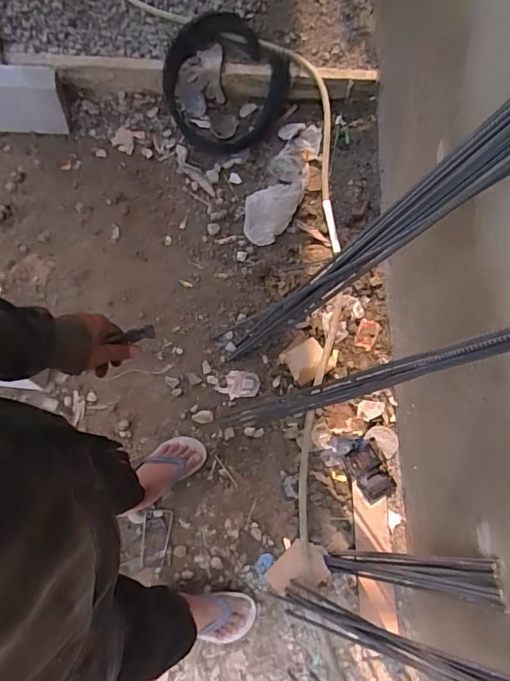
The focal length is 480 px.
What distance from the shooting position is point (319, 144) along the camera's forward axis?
1694 mm

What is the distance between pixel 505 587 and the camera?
73.7 cm

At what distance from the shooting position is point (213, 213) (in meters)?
1.635

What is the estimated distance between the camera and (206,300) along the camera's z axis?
155.8cm

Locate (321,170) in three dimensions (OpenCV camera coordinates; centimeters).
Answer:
(23.9, -58.3, 167.6)

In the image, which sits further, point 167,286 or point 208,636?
point 167,286

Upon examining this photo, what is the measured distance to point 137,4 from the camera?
5.928ft

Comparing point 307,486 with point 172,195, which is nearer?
point 307,486

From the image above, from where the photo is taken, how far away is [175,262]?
1.600 metres

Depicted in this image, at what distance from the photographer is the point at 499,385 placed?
77.2 cm

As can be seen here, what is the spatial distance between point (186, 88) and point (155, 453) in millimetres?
1236

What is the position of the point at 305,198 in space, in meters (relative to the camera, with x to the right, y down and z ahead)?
(0.178, -0.471, 1.622)

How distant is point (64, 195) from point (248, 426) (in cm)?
98.7

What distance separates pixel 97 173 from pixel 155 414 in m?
0.850

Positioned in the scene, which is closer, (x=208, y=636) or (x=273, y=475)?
(x=208, y=636)

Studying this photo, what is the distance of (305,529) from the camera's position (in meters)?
1.304

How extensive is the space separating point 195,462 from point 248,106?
4.064ft

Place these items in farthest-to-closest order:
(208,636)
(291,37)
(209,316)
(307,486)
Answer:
(291,37) → (209,316) → (307,486) → (208,636)

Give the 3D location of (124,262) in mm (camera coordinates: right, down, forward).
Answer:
(-407, -244, 1595)

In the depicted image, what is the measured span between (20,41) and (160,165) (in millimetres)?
611

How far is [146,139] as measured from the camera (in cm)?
173.4

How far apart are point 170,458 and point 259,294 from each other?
570mm

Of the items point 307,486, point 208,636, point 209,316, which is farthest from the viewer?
point 209,316
